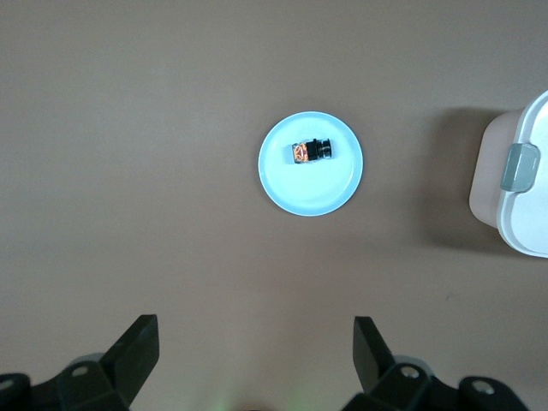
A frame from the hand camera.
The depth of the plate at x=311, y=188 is 60.7 centimeters.
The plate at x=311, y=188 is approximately 18.4 centimeters in width.
